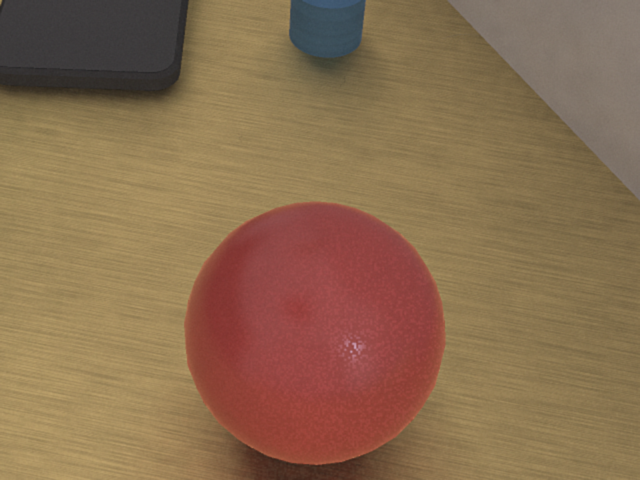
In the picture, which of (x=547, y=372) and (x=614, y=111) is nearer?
(x=547, y=372)

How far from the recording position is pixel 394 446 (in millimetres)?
288

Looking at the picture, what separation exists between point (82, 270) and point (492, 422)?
13.2 cm

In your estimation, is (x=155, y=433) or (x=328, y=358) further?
(x=155, y=433)

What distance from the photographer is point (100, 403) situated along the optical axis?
0.292 meters

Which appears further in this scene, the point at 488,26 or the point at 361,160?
the point at 488,26

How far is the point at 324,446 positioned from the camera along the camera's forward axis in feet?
0.819

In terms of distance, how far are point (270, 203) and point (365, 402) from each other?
0.120m

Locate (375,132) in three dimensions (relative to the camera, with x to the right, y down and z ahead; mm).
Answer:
(20, -38, 377)

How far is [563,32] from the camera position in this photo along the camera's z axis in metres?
0.373

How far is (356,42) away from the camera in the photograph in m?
0.408

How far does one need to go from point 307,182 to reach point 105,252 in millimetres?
72

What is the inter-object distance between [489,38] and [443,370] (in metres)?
0.164

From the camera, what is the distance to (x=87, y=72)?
0.378 m

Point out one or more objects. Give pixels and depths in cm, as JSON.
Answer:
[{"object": "ball", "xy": [314, 333], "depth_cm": 23.8}]

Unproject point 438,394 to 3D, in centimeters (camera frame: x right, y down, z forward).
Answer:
(3.4, 4.4, 30.1)

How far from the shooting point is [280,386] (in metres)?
0.240

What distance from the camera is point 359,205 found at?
0.351m
